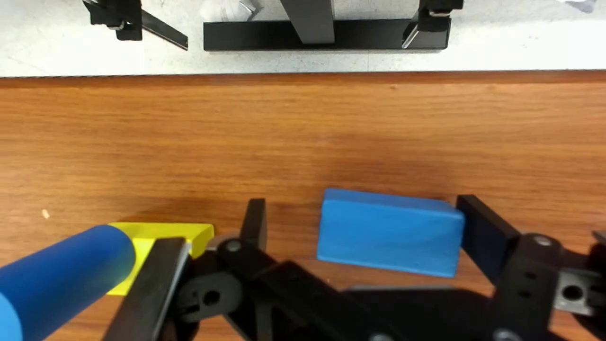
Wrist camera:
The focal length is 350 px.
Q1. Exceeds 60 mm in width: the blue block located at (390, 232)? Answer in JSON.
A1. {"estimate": false}

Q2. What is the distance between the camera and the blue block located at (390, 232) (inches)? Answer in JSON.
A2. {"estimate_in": 5.8}

